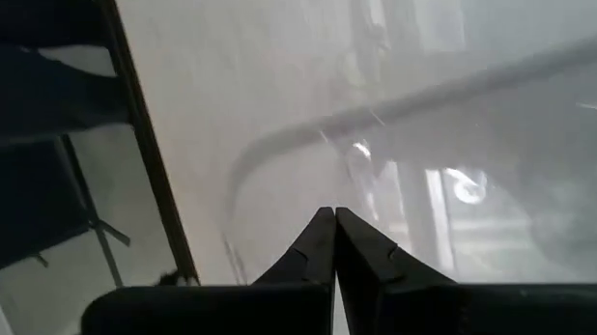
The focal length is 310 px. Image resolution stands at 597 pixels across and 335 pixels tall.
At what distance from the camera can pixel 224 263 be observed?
253 mm

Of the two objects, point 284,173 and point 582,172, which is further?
point 284,173

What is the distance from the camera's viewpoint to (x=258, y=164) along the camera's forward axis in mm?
217

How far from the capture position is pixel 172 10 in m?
0.214

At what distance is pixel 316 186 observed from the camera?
0.668ft

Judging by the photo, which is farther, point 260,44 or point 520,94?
point 260,44

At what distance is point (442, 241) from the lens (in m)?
0.180

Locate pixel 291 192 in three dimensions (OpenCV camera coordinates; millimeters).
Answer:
(-5, 17, 212)

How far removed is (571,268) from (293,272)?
17.5 cm

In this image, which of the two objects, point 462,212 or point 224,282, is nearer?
point 462,212

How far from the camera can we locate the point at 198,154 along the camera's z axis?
235 mm

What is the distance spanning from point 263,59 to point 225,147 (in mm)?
67

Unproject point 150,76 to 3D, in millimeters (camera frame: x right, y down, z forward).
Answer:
(-110, -68, 235)

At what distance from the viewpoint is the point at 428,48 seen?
15.9 cm

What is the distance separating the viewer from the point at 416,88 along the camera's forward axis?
0.166 meters

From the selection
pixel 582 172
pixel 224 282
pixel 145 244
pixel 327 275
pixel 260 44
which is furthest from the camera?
pixel 145 244

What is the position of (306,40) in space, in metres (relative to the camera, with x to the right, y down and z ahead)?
(0.005, -0.074, 0.183)

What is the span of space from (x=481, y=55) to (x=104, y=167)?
1653 millimetres

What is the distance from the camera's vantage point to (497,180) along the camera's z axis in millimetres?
161

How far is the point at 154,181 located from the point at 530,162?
0.849 ft

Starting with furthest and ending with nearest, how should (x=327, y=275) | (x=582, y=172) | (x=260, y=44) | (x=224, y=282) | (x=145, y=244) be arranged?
(x=145, y=244) > (x=224, y=282) > (x=260, y=44) > (x=582, y=172) > (x=327, y=275)

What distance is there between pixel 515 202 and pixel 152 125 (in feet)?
0.817

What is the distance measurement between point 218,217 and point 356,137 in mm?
125
